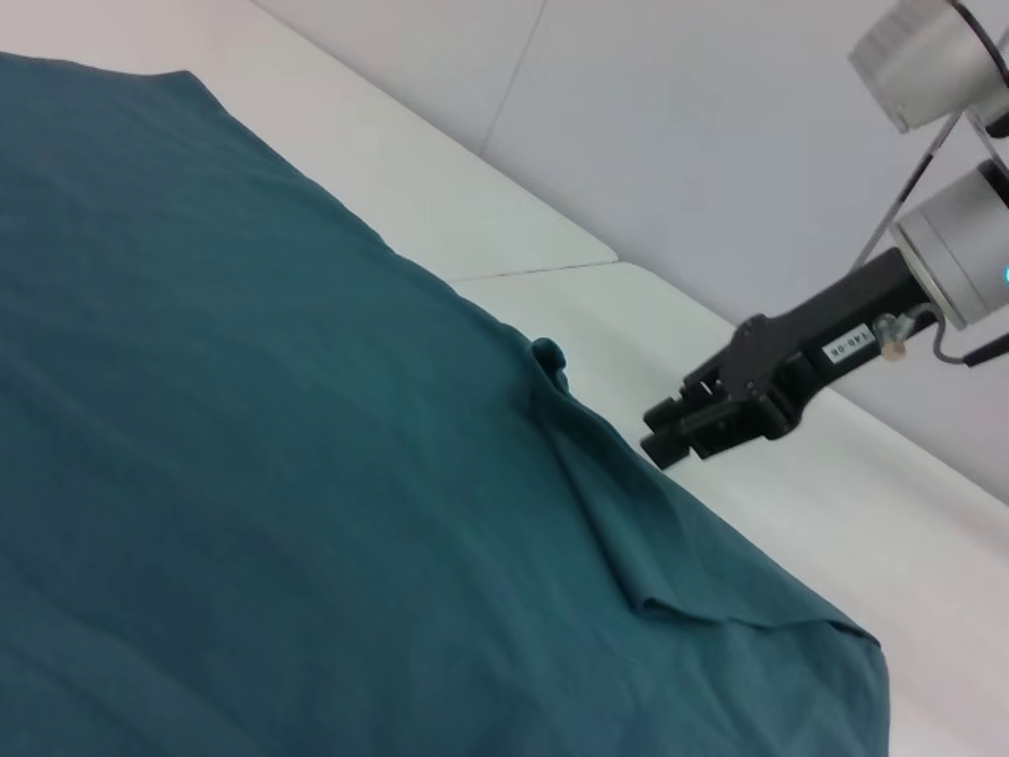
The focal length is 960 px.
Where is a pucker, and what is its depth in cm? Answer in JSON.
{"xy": [547, 352], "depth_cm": 59.7}
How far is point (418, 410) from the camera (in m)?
0.50
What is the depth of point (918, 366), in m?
0.79
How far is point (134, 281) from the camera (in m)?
0.49
